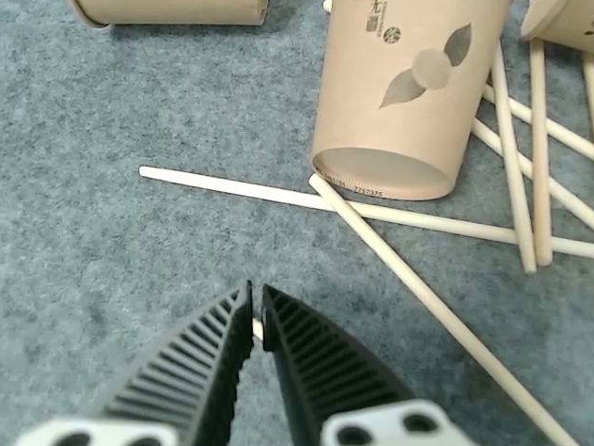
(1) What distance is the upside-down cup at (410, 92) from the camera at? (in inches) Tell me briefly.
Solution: Roughly 5.0 in.
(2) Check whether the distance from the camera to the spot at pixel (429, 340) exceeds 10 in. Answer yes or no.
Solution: no
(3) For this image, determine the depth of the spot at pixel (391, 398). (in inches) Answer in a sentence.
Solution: I'd say 3.3 in.
